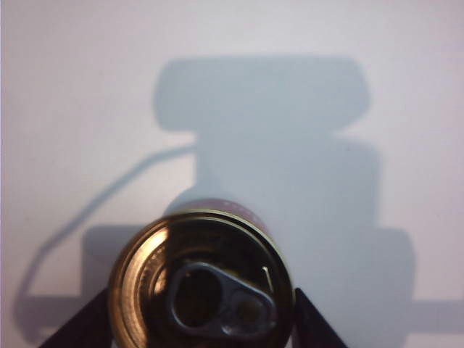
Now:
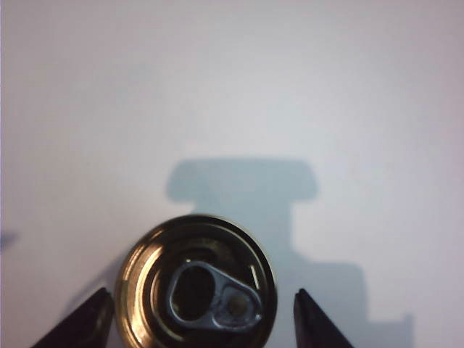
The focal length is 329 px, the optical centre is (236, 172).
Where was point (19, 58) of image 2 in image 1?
out of view
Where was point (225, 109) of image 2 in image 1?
out of view
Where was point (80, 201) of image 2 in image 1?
out of view
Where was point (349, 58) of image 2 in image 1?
out of view
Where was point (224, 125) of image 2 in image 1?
out of view
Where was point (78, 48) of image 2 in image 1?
out of view
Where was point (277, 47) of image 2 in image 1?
out of view
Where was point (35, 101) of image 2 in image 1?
out of view
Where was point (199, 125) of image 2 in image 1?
out of view
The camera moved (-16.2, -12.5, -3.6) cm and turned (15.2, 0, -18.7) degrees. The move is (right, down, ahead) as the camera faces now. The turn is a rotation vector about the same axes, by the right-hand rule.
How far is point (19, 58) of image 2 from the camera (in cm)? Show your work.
Match in image 1: out of view, so can't triangulate
Depth by eye ~ 21.5 cm
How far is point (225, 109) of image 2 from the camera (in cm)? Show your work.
Match in image 1: out of view, so can't triangulate
Depth by eye ~ 21.0 cm
